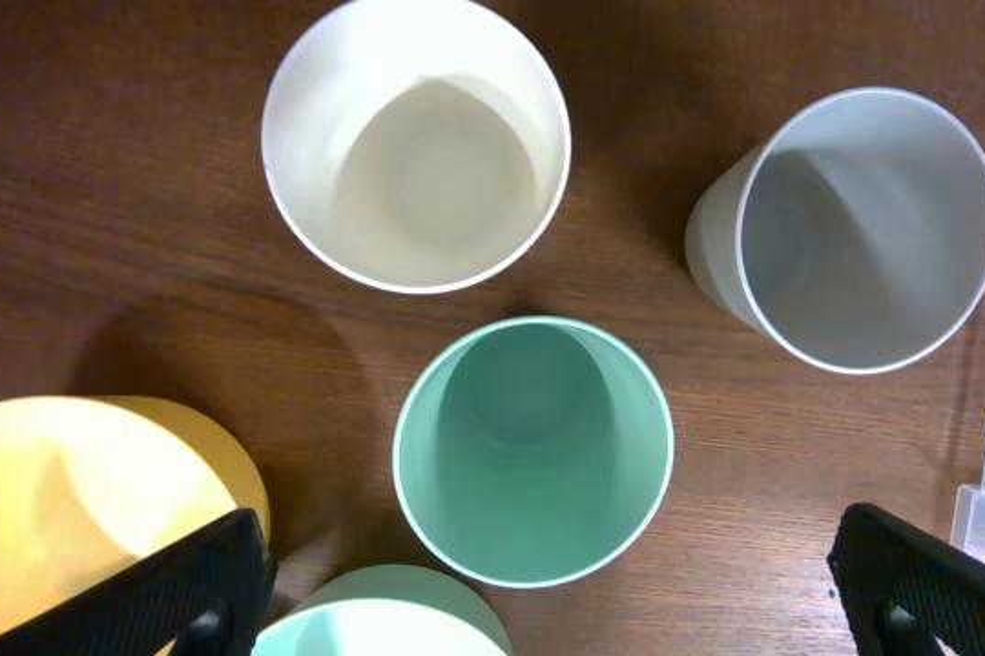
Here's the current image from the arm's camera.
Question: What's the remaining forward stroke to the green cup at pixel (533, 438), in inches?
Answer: 5 in

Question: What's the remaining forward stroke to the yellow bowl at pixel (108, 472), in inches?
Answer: 5 in

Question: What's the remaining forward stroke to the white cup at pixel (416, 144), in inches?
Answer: 6 in

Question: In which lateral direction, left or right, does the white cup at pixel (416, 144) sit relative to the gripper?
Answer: left

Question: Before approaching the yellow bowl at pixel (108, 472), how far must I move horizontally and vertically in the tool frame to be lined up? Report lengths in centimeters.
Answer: left: 18 cm, then down: 8 cm

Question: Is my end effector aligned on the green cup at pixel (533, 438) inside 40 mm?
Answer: no

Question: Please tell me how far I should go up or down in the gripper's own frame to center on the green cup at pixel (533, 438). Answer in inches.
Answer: down: 3 in

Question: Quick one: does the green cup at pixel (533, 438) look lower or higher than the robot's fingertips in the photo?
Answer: higher

